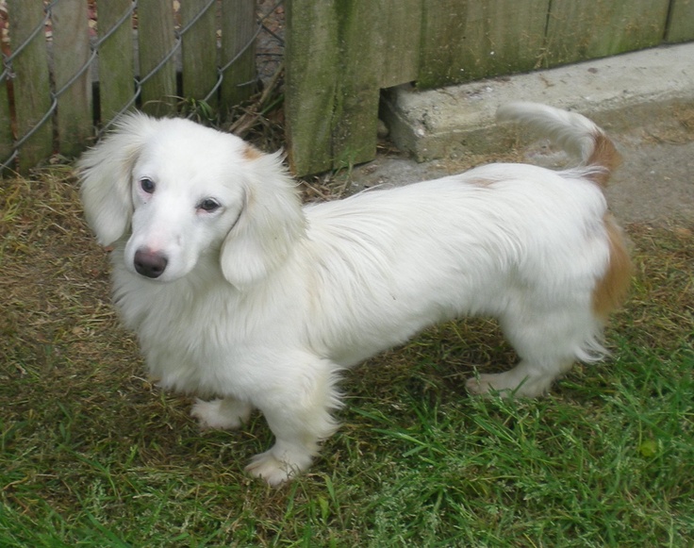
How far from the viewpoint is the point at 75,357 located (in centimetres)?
325

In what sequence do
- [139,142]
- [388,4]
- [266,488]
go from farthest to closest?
1. [388,4]
2. [266,488]
3. [139,142]

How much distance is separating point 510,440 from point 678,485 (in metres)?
0.53

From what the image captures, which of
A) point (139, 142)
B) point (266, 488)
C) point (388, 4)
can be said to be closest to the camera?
point (139, 142)

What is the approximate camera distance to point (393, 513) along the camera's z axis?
2730 millimetres

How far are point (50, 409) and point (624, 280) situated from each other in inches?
75.3

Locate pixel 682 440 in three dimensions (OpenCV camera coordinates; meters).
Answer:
(1.07, 0.53, 2.89)

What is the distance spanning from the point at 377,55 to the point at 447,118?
0.43 metres

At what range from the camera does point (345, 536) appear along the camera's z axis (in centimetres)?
269

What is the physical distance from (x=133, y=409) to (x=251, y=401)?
0.61 m

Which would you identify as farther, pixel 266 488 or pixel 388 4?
pixel 388 4

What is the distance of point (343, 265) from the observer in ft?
8.71

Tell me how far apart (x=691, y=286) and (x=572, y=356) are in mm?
923

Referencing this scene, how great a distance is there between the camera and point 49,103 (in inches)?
149

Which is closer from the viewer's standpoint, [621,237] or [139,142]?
[139,142]

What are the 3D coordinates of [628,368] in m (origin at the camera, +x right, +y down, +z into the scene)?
(1.00, 0.33, 3.21)

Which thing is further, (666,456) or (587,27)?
(587,27)

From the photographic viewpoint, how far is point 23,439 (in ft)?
9.55

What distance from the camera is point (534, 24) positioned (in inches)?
159

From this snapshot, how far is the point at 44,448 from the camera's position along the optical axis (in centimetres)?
289

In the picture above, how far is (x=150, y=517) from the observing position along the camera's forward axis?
267cm

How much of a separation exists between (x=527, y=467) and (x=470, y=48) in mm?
1973

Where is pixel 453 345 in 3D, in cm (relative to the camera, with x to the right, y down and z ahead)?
(40, 27, 338)
